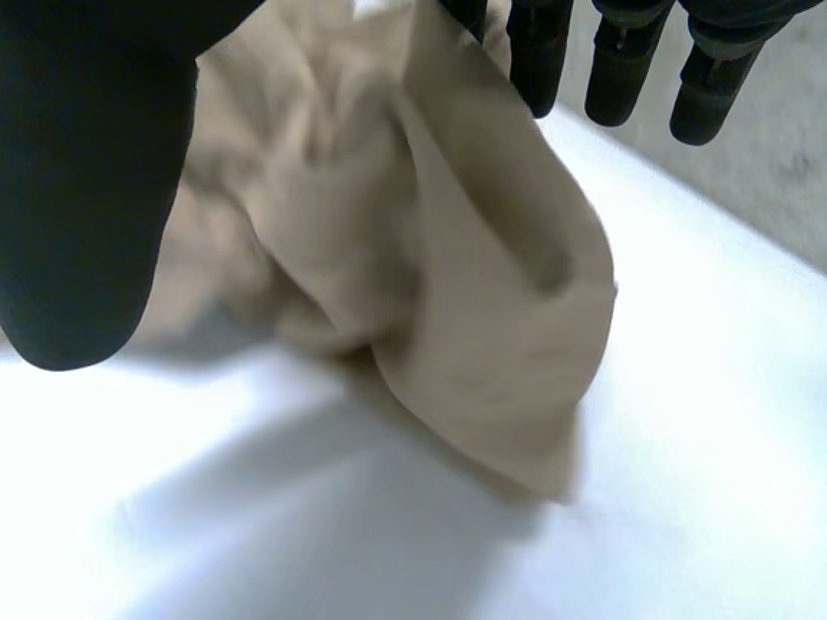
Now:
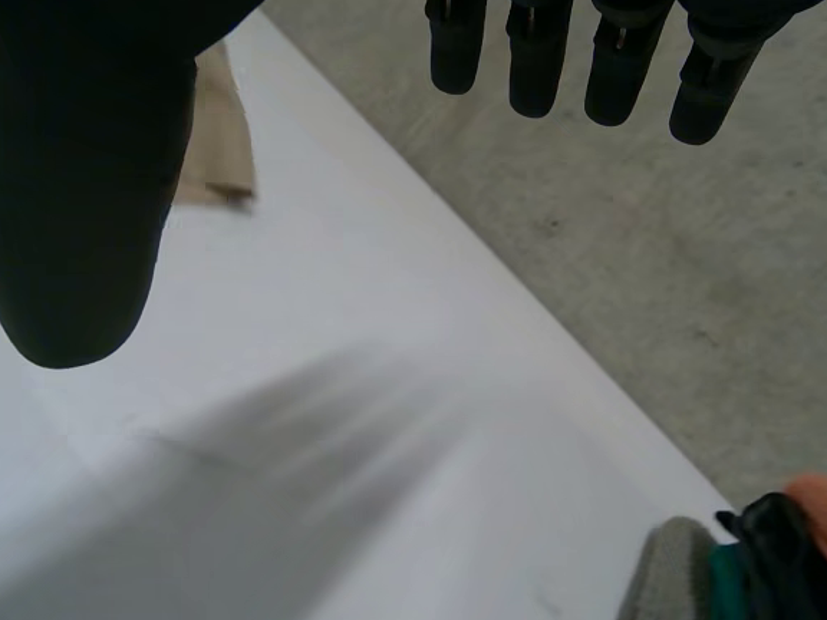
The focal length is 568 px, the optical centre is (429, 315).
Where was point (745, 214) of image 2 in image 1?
out of view
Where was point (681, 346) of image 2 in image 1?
out of view
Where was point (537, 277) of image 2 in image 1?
[792, 230]
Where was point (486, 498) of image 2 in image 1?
out of view
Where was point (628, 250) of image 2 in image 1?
out of view
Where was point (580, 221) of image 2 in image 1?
out of view
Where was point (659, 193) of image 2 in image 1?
out of view
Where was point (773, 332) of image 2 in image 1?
out of view
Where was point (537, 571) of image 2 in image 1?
out of view
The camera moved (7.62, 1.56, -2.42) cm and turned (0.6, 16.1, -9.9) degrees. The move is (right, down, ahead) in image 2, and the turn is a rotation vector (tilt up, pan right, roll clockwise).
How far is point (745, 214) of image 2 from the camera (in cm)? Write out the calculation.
Same point in image 1: out of view, so can't triangulate
Estimated depth ≈ 56.9 cm
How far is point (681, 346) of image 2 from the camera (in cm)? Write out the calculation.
Same point in image 1: out of view, so can't triangulate
Estimated depth ≈ 62.3 cm
